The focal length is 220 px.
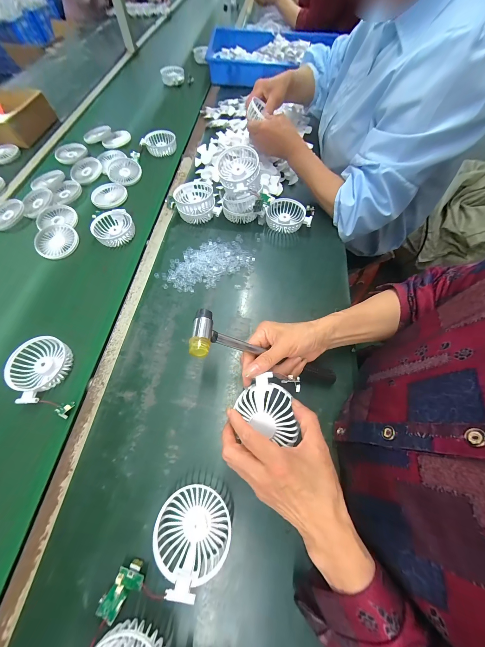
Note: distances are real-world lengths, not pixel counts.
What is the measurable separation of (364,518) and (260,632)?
0.565 ft

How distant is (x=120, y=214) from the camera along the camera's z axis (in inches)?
20.65

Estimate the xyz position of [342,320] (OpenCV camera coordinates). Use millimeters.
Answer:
(146, -5, 326)

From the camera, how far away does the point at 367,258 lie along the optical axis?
705 millimetres

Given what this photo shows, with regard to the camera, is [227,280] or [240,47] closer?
[227,280]

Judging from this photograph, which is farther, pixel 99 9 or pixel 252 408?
pixel 99 9

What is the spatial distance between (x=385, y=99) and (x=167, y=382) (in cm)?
62.3

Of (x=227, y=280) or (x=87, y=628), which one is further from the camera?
(x=227, y=280)

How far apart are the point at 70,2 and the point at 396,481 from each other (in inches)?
94.69

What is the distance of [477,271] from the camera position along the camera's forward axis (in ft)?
0.870

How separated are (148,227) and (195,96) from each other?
2.415 feet

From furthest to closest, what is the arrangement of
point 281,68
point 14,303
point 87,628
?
1. point 281,68
2. point 14,303
3. point 87,628

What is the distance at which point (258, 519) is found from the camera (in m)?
0.297

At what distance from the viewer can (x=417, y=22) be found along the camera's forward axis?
346mm

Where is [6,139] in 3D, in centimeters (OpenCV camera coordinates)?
(-67.3, -52.5, 63.9)

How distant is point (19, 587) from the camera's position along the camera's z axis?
0.260m

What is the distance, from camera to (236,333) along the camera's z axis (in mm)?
410

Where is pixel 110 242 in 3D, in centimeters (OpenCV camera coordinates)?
(-28.9, -17.7, 49.0)

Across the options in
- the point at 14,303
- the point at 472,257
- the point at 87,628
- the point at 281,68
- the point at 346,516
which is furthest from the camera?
the point at 472,257

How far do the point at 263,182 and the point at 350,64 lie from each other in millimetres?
326

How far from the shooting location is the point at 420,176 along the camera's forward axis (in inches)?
16.39

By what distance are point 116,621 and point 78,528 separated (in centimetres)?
10.6

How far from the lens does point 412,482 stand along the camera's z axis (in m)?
0.209
